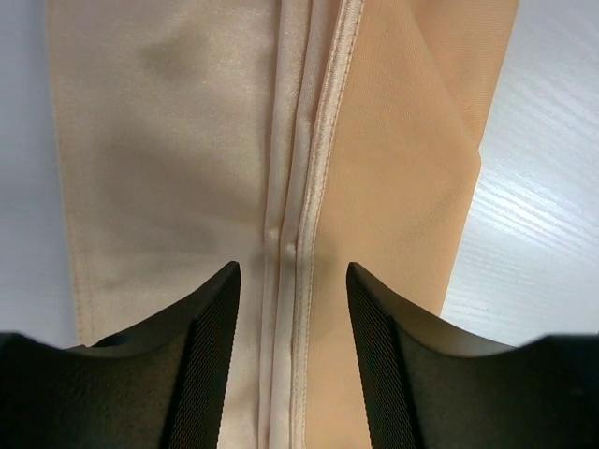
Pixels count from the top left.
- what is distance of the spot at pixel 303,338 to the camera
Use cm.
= 17.1
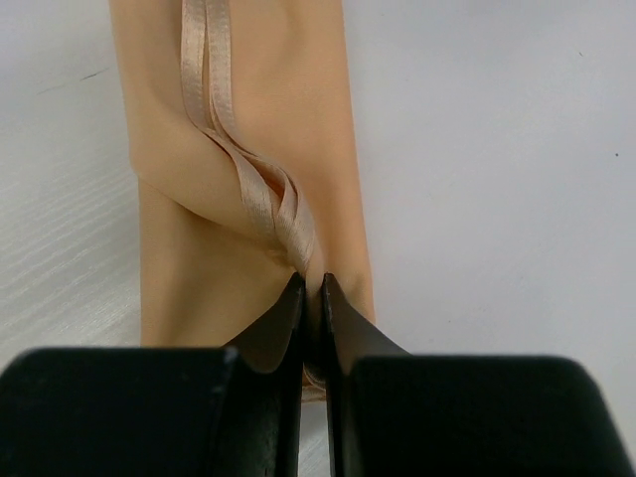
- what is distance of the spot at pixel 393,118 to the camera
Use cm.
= 17.7
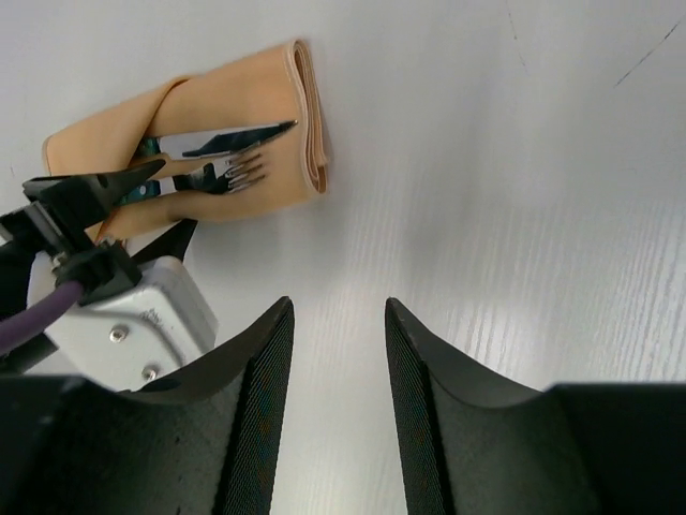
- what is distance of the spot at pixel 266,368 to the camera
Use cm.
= 9.5
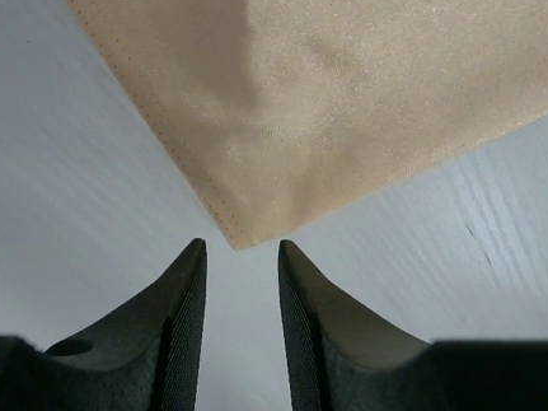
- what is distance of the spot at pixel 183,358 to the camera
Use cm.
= 9.2
